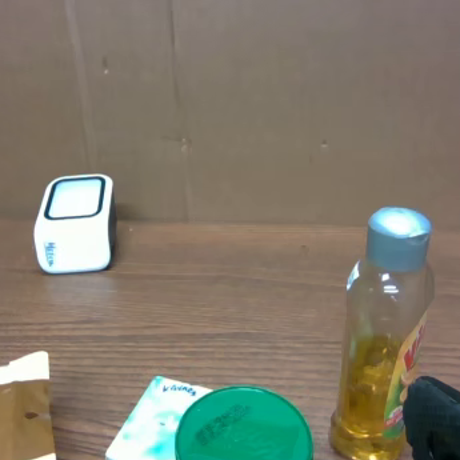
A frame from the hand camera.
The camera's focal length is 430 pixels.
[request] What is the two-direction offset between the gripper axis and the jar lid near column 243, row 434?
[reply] 21 mm to the right and 101 mm down
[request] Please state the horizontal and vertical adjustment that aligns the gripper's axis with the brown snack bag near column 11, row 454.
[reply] 99 mm to the left and 125 mm down
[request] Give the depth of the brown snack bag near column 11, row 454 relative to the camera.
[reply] 225 mm
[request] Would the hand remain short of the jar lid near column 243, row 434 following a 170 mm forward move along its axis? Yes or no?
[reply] No
